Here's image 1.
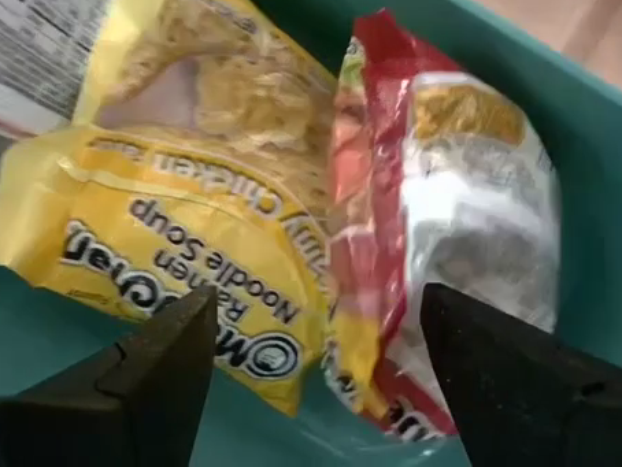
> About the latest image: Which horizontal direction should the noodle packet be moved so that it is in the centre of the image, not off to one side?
Right
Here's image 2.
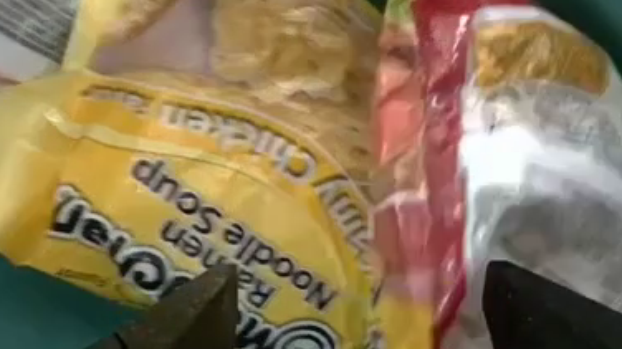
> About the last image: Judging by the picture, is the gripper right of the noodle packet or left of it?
Right
